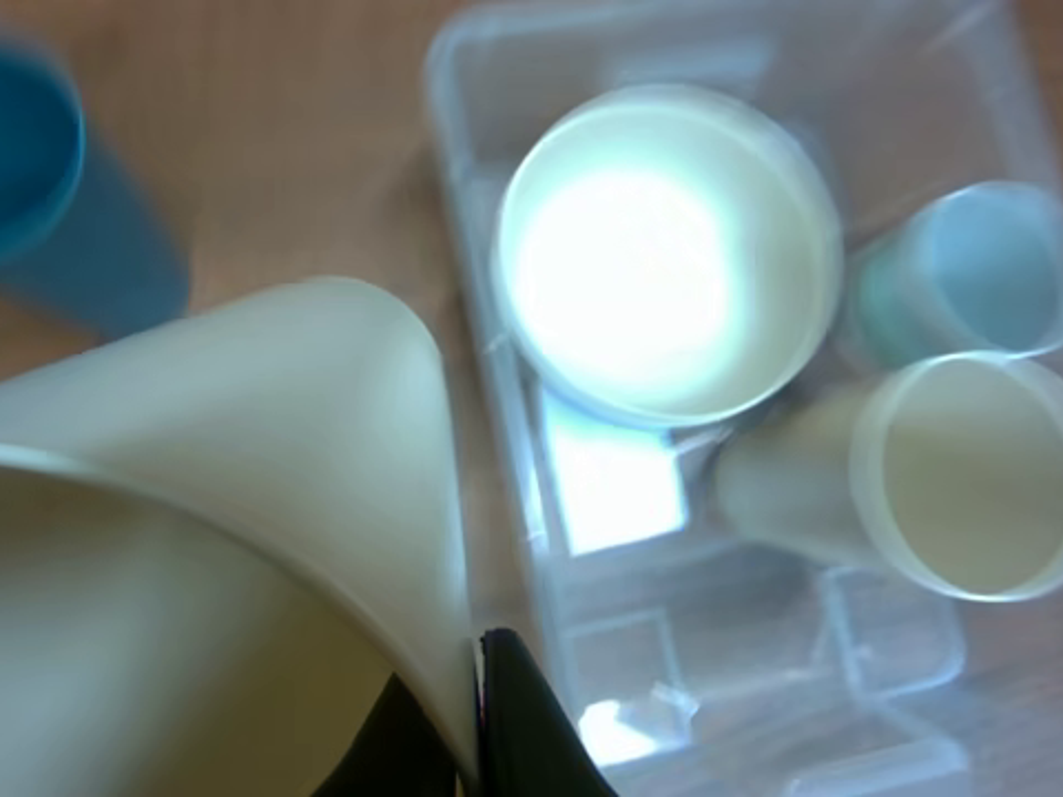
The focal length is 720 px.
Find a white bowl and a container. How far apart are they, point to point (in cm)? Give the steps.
White bowl: at (665, 268), depth ≈ 42.1 cm
Container: at (765, 674), depth ≈ 41.6 cm
Offset in the image plane ≈ 24.3 cm
Depth offset = 42.1 - 41.6 = 0.5 cm
Distance = sqrt(offset in the image plane^2 + depth offset^2) = sqrt(24.3^2 + 0.5^2) = 24.3 cm
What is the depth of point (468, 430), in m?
0.43
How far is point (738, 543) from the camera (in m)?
0.43
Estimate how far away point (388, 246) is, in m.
0.44
